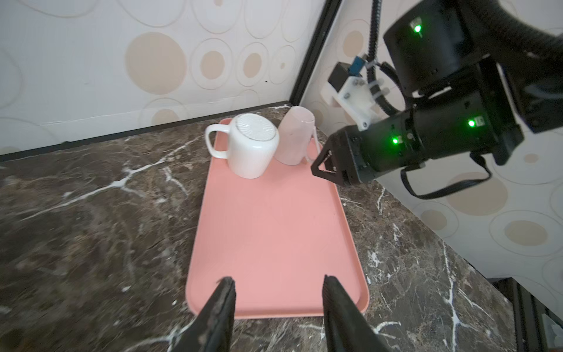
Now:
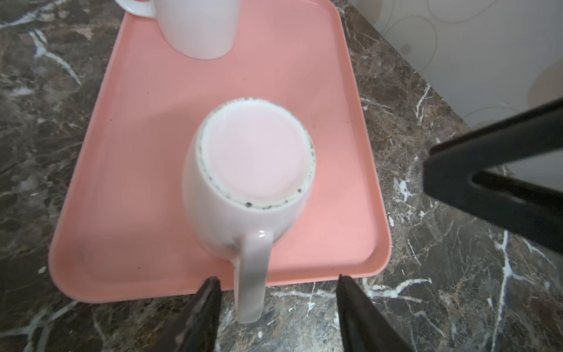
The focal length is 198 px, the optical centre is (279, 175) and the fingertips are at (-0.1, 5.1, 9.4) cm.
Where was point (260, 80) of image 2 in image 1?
[280, 188]
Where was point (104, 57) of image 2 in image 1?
[199, 179]
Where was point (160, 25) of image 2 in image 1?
[228, 162]
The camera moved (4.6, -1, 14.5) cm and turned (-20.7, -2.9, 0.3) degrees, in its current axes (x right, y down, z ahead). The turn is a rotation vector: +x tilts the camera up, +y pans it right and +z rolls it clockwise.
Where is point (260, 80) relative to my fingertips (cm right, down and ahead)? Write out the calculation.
Match in image 1: (280, 188)
Lens distortion: small, but non-square pixels can throw off triangulation
Depth ~ 23.4 cm
Right of the camera ~ -2.2 cm
Down from the camera ~ -10.6 cm
Offset = (right, down, depth) - fingertips = (-2.2, -10.6, 23.4) - (-0.1, 5.1, 9.4) = (-2.1, -15.7, 14.0) cm
Between the fingers? no
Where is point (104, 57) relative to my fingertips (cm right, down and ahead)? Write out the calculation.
Match in image 1: (199, 179)
Lens distortion: small
With the camera's turn undone = (199, 179) rotated by (20.7, 2.9, -0.3) degrees = (206, 106)
Disparity in x = 206 - 104 = 102 px
Pixels from centre = 206 - 279 = -73 px
Depth = (focal length * move right - pixels from centre * move ahead) / disparity = (198 * 4.6 - (-73) * 14.5) / 102 = (910.8 - (-1058.5)) / 102 = 1969.3 / 102 = 19.3 cm
Right of the camera ~ -17.1 cm
Down from the camera ~ -10.9 cm
Offset = (right, down, depth) - fingertips = (-17.1, -10.9, 19.3) - (-0.1, 5.1, 9.4) = (-17.0, -16.0, 9.9) cm
Between the fingers? no
